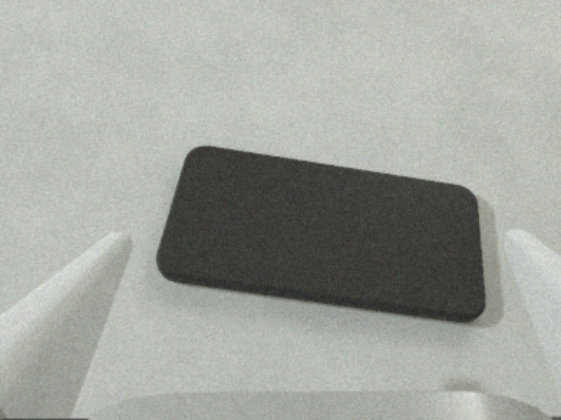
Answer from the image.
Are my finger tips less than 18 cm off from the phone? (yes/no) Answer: yes
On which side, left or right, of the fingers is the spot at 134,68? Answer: left
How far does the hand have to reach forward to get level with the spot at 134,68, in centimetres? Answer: 16.5
